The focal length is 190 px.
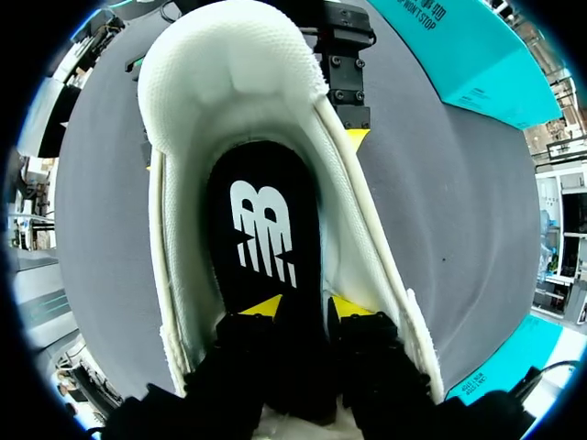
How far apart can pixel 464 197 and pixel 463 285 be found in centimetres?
9.2

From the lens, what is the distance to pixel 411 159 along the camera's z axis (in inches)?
5.50

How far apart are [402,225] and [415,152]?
6.6cm

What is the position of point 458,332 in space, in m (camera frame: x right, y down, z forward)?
(0.177, 0.126, 0.149)

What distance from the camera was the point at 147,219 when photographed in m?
0.125

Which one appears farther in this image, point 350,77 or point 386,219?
point 386,219

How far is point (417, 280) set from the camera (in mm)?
142

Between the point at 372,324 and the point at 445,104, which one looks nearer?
the point at 372,324

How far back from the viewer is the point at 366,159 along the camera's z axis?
13.7 centimetres

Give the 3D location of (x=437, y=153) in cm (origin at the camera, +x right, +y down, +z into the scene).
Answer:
(12.2, -6.8, 14.2)

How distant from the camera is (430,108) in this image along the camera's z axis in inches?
5.57

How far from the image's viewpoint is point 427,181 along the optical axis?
14.1 cm

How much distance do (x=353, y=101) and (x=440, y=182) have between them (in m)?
0.115

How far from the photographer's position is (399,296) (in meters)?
0.076

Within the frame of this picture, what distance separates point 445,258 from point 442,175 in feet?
0.254

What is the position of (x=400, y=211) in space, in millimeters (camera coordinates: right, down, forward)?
(73, -11, 139)

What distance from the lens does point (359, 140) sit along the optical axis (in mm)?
97

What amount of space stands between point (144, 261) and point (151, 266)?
0.034 feet

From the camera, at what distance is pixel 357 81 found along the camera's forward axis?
8.0 centimetres

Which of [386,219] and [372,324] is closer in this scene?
[372,324]

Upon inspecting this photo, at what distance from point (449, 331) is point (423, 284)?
0.289ft
